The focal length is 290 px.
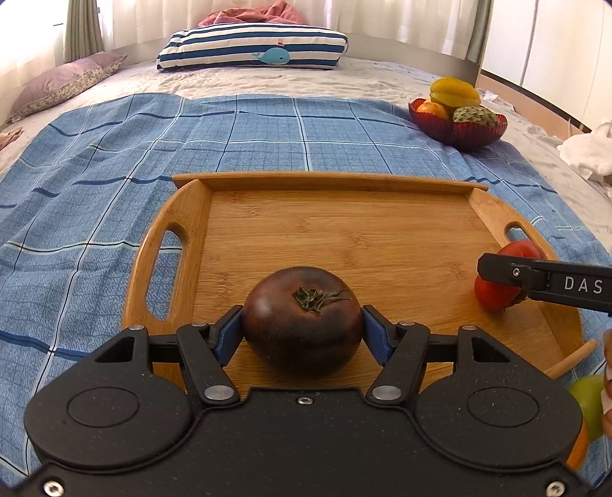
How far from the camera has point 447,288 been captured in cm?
20.8

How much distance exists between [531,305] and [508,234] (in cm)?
9.3

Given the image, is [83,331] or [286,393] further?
[83,331]

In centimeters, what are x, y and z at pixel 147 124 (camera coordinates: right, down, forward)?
(-26.5, -19.6, 39.7)

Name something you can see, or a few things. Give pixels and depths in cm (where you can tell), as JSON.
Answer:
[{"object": "green fruit", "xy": [587, 401]}, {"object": "wooden tray", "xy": [325, 181], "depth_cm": 28.3}, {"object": "blue checked cloth", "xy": [115, 172], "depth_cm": 28.6}, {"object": "dark purple tomato", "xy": [302, 329], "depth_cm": 11.9}, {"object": "red glass bowl", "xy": [459, 132]}, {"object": "red tomato", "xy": [520, 250]}]

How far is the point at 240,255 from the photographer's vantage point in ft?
0.71

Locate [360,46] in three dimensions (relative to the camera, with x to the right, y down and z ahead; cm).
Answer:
(29.8, -106.1, 127.4)

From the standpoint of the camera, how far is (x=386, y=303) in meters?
0.20

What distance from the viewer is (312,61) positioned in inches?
34.02

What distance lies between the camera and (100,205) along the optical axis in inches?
9.51

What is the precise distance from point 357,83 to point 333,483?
35.46 inches

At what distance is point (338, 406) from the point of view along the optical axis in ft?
0.18

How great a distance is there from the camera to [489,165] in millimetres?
429

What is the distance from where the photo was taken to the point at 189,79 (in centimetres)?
72.3

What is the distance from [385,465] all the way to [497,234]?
30.1cm

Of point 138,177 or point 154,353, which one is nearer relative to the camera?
point 154,353

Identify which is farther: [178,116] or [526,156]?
[526,156]

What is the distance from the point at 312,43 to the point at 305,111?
0.57 m
